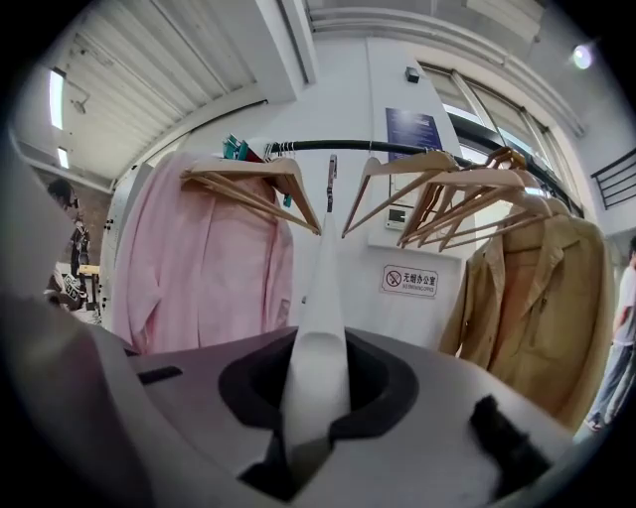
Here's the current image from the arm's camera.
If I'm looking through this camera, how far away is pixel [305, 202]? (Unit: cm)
44.2 centimetres

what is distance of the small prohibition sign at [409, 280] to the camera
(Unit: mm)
564 millimetres

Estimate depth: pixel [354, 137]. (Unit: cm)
67.8 centimetres

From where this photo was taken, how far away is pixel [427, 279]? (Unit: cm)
55.0 centimetres

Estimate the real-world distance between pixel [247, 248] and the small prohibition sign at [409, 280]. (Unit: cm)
60.5 centimetres

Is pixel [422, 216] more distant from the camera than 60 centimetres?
nope

